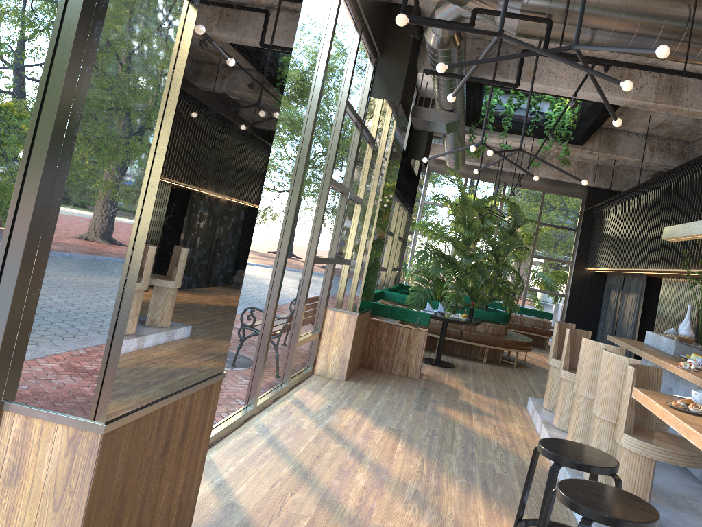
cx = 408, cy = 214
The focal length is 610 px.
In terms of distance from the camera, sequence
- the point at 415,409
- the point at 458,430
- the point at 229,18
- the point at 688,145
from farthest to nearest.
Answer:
the point at 688,145 > the point at 415,409 > the point at 458,430 > the point at 229,18

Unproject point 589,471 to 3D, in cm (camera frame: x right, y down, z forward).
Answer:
(88, 125, 297)

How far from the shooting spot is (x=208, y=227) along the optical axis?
257cm

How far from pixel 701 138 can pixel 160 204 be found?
10169 mm

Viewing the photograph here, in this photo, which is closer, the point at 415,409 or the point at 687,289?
the point at 415,409

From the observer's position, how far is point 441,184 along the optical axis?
15.3 meters

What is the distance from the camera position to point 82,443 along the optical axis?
6.72 feet

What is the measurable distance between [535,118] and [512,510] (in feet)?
25.1

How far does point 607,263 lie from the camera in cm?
1259

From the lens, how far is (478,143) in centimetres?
624

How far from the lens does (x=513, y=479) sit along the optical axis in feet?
15.4

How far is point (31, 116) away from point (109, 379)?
3.03ft

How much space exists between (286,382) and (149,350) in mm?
3858

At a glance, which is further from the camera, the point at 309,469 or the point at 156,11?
the point at 309,469

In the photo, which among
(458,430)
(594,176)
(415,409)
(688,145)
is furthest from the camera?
(594,176)

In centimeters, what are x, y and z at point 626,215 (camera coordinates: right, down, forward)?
(420, 1, 1176)

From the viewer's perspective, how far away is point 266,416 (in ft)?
16.5

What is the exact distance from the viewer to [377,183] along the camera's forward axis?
279 inches

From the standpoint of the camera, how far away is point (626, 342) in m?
6.87

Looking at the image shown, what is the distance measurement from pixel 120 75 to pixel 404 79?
5.21 metres

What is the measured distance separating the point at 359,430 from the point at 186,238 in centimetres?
331

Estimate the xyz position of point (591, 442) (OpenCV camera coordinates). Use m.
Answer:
(1.37, 1.70, 4.55)
